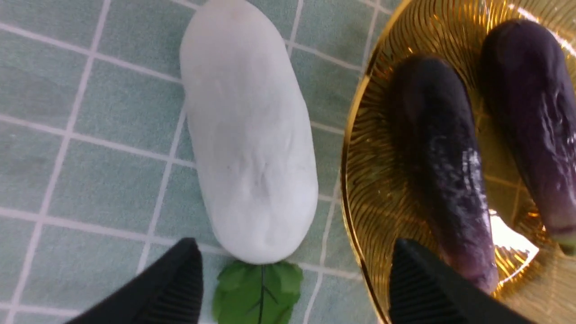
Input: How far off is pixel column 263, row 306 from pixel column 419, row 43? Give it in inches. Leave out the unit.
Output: 6.6
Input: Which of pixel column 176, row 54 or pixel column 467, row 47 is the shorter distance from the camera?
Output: pixel column 176, row 54
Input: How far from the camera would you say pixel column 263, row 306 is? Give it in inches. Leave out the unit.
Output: 7.9
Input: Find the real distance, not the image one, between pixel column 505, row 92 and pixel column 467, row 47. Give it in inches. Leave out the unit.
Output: 1.4
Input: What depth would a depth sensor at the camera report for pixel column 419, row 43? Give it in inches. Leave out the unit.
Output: 9.2
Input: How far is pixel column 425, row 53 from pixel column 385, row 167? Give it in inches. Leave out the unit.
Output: 2.8
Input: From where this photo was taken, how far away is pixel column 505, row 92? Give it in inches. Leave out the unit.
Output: 9.6
